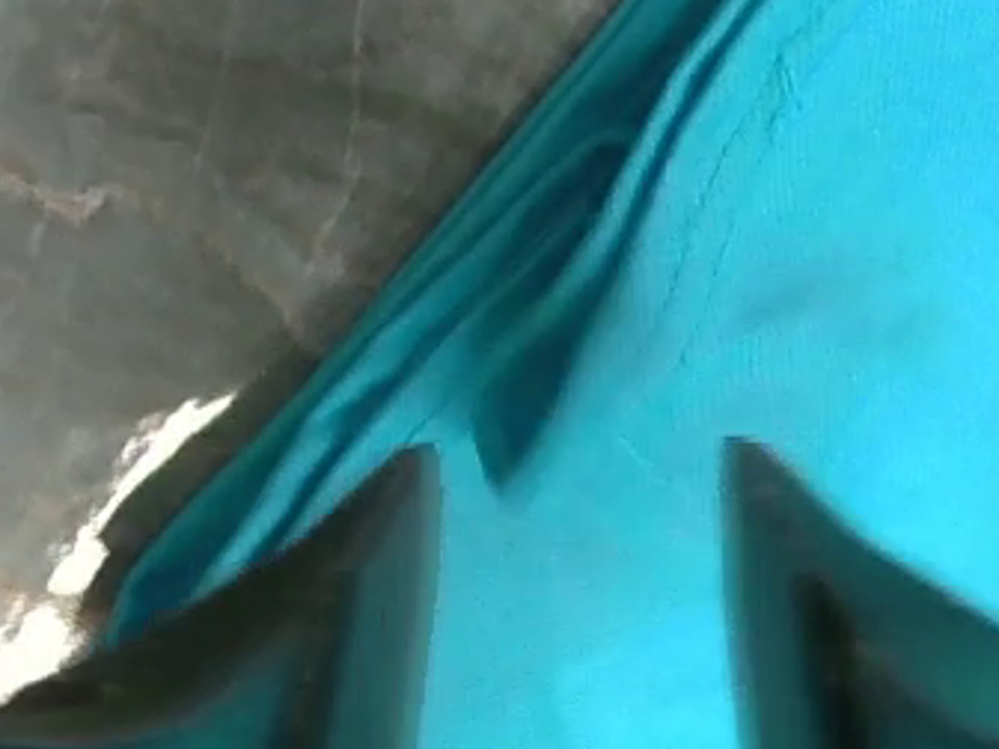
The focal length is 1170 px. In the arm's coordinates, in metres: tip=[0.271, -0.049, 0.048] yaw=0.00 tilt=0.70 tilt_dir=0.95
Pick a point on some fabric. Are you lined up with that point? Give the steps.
Fabric: at (857, 203)
Where the gripper would land, going straight down: (534, 437)
Offset right in the picture ≈ 0.060 m
Offset up in the picture ≈ 0.024 m
Picture right, in the arm's axes = (cos(yaw), sin(yaw)) = (cos(0.00), sin(0.00)) = (1.000, 0.000)
Picture up, in the arm's axes = (-sin(yaw), cos(yaw)) = (0.000, 1.000)
Move = offset right × picture right + offset up × picture up = 0.060 × (1.000, 0.000) + 0.024 × (0.000, 1.000) = (0.060, 0.024) m
Goal = tip + move = (0.271, -0.049) + (0.060, 0.024) = (0.331, -0.025) m
Length of the move = √(0.060² + 0.024²) = 0.065 m
Lined up (within 0.02 m)? 0.065 ≥ 0.02, so no
